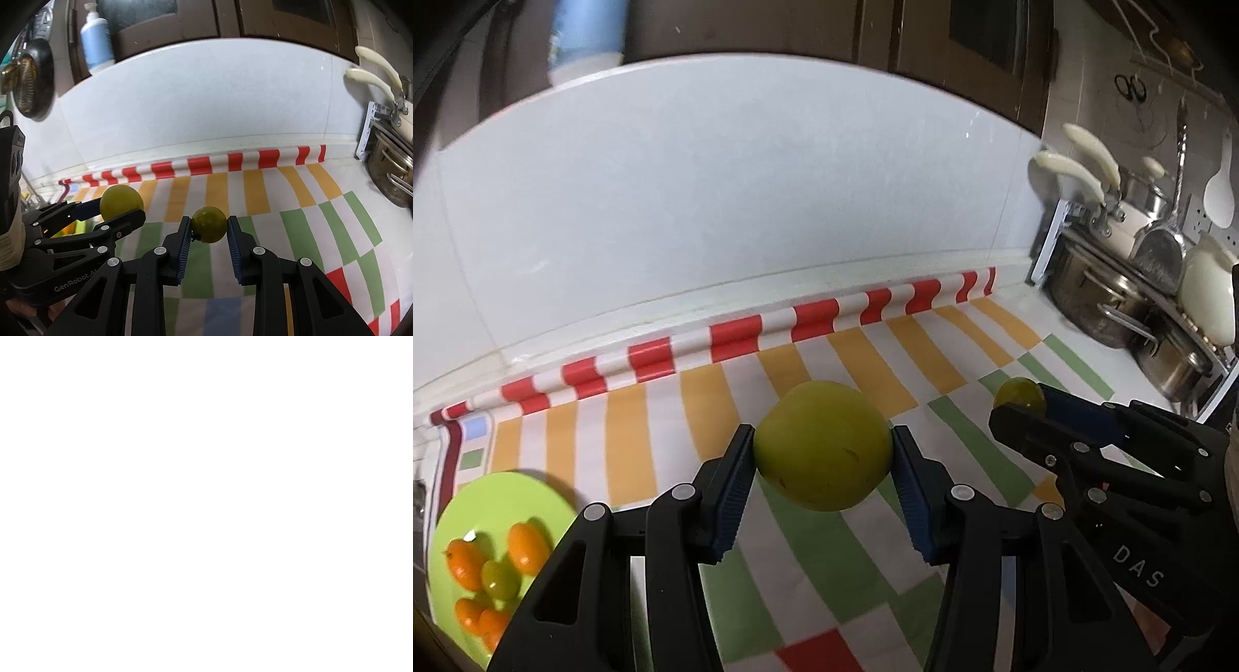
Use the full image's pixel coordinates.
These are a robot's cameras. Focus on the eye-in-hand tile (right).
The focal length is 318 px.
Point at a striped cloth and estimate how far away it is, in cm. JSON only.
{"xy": [774, 372], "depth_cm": 26.7}
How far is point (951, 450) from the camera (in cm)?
22.0
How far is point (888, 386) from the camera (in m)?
0.265
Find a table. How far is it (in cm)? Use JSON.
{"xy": [1022, 309], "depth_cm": 38.3}
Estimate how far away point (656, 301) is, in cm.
23.3
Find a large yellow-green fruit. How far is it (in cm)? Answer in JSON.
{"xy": [821, 445], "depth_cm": 9.2}
